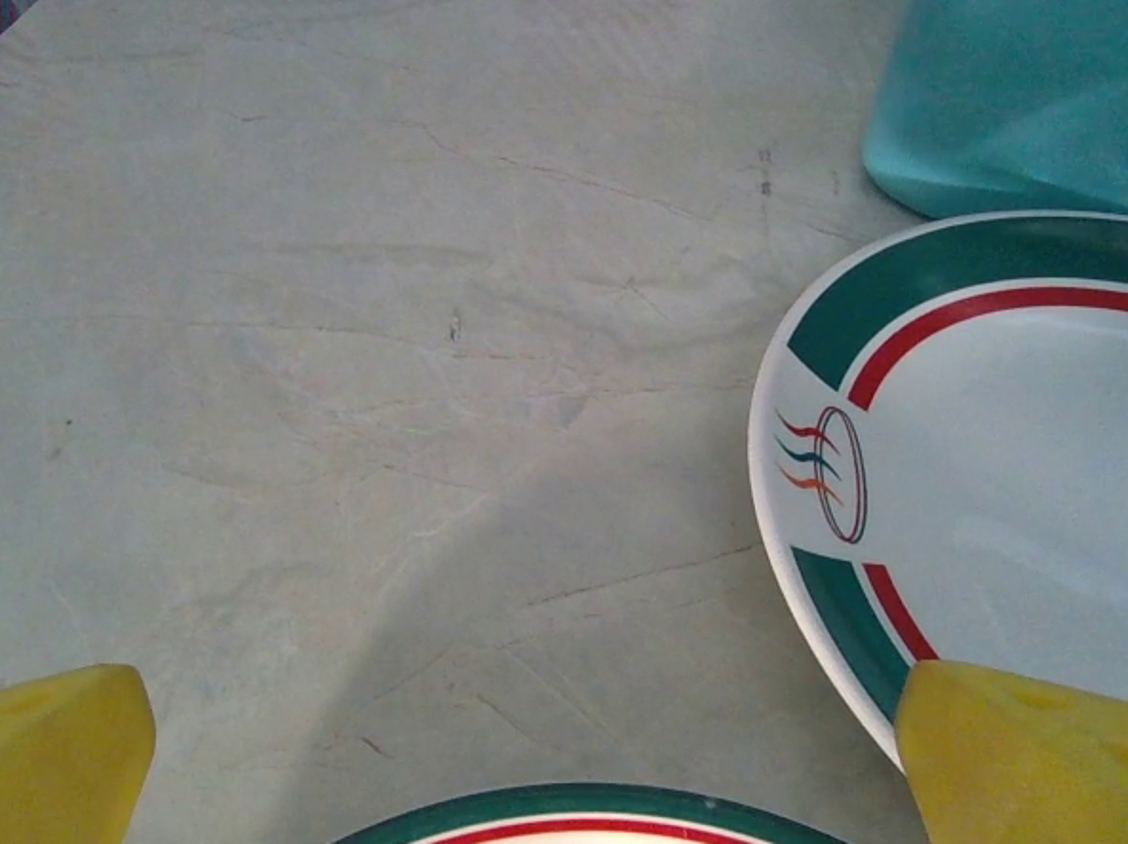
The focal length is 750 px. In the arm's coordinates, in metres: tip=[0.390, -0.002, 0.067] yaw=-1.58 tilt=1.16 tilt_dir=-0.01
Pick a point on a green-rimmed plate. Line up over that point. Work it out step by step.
Green-rimmed plate: pixel (942, 407)
Spot straight below the gripper: (521, 777)
Error right in the picture ≈ 0.104 m
Error up in the picture ≈ 0.087 m
Picture right, in the arm's axes = (cos(yaw), sin(yaw)) = (cos(-1.58), sin(-1.58)) = (-0.009, -1.000)
Picture up, in the arm's axes = (-sin(yaw), cos(yaw)) = (1.000, -0.009)
Move = error right × picture right + error up × picture up = 0.104 × (-0.009, -1.000) + 0.087 × (1.000, -0.009) = (0.086, -0.105) m
Target = tip + move = (0.390, -0.002) + (0.086, -0.105) = (0.476, -0.107) m
Length of the move = √(0.086² + (-0.105)²) = 0.136 m
Lined up to begin with (within 0.02 m)? 0.136 ≥ 0.02, so no
